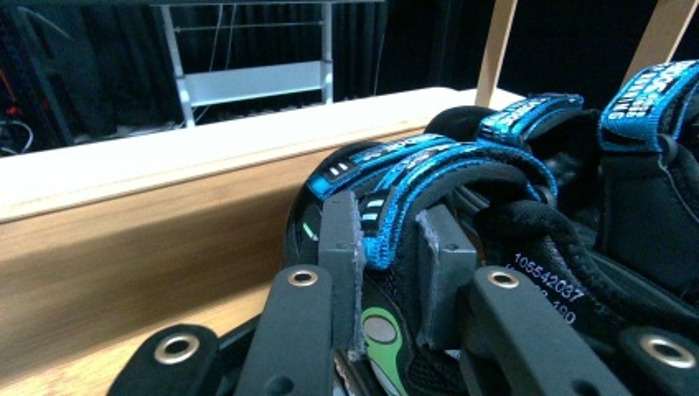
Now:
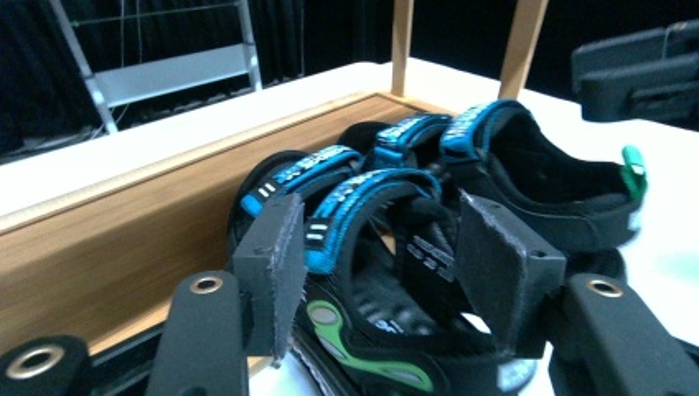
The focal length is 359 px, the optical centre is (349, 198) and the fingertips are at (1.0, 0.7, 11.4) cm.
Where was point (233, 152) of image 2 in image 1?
[299, 159]
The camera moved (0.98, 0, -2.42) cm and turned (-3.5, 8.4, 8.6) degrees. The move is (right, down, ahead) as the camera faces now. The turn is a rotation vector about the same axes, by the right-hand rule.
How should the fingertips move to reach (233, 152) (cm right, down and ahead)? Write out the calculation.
Same point in image 1: (299, 159)
Lens distortion: small
Corrected for the turn = (299, 159) rotated by (3.5, -8.4, -8.6) degrees = (236, 147)
Disparity in y = 147 - 152 = -5 px, too small to triangulate
Depth by eye ≈ 34.1 cm
Right of the camera = (x - centre x) · depth / focal length = (233 - 349) · 34.1 / 359 = -11.0 cm
Down from the camera = (y - centre y) · depth / focal length = (152 - 198) · 34.1 / 359 = -4.4 cm
From the fingertips = (right, down, depth) - fingertips = (-11.0, -4.4, 34.1) - (1.0, 0.7, 11.4) = (-12.0, -5.1, 22.7) cm
Between the fingers? no
